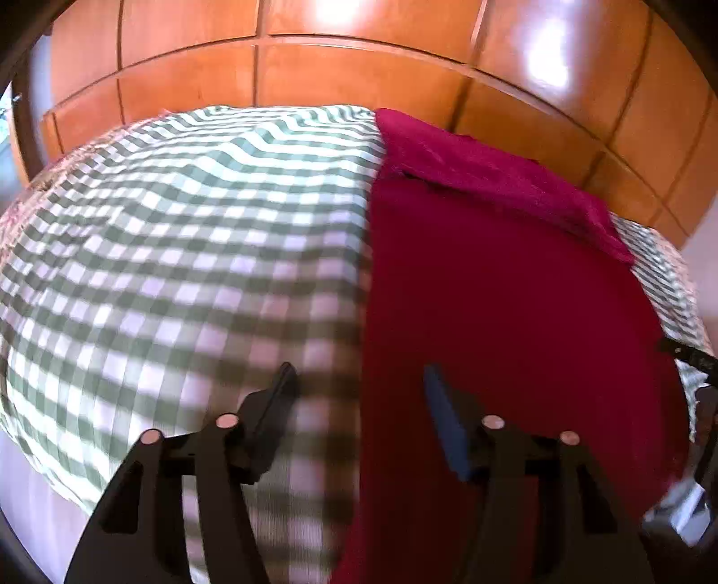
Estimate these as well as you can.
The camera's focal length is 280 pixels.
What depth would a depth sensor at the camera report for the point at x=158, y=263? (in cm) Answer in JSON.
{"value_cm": 15}
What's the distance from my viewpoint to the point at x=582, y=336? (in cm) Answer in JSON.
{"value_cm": 16}
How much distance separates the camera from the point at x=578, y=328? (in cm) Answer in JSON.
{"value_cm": 16}
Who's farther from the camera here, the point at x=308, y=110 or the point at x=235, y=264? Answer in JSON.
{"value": "point at x=308, y=110"}
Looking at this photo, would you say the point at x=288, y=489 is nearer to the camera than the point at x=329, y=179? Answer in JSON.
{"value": true}
